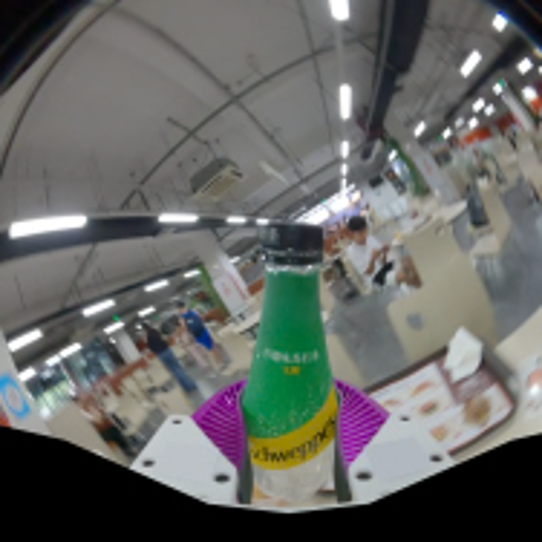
Depth-wise, the surface at (347, 286) exceeds the surface at (160, 162) by 0.71 m.
From the lens, the surface at (162, 269) is about 7.52 m away.
From where the picture was taken, the surface at (428, 191) is about 4.95 m away.
The distance from the camera to the surface at (283, 145) is 5.03 m.
Seen from the camera, of the surface at (442, 413) and the surface at (203, 249) the further one is the surface at (203, 249).
The 3D distance between the surface at (160, 162) and the surface at (442, 413) comes to 4.58 m.
